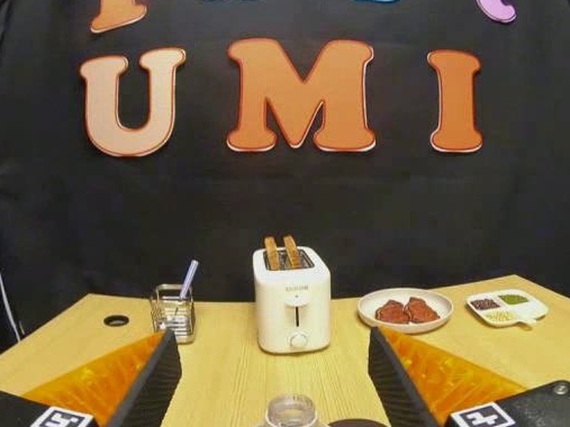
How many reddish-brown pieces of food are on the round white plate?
Two pieces

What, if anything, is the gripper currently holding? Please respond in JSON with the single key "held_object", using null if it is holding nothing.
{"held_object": null}

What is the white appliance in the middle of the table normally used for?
It is normally used for toasting slices of bread.

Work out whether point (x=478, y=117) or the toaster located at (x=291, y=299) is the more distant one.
Point (x=478, y=117)

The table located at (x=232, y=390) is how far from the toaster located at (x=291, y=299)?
Approx. 17.8 cm

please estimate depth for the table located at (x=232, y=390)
Approx. 44.8 cm

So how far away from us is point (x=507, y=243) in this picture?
Approx. 88.1 cm

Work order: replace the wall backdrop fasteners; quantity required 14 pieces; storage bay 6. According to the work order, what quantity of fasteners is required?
14 pieces

